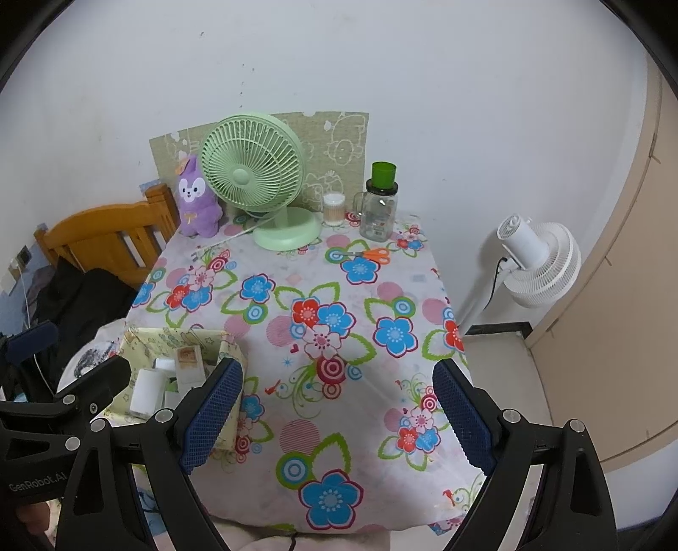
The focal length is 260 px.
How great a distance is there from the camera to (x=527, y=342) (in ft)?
3.922

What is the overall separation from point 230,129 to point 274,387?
43.6 cm

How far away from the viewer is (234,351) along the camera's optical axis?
0.351m

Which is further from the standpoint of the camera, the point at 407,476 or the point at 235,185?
the point at 235,185

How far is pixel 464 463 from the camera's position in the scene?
0.294 meters

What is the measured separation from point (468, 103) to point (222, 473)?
0.905 m

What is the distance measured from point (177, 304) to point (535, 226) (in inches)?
37.89

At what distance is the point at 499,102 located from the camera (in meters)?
0.445

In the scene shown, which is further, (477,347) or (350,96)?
(477,347)

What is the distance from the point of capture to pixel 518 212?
27.58 inches

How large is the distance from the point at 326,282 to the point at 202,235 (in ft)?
1.275

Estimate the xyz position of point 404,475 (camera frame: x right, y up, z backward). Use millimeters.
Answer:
(95, -262, -292)

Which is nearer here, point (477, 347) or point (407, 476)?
point (407, 476)

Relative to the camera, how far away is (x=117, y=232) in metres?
0.687

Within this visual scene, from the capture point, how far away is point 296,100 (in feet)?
1.599

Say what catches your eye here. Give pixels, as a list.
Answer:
- glass jar (378, 212)

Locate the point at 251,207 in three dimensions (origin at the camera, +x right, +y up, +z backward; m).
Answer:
(-0.174, 0.169, -0.496)

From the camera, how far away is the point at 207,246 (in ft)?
2.018
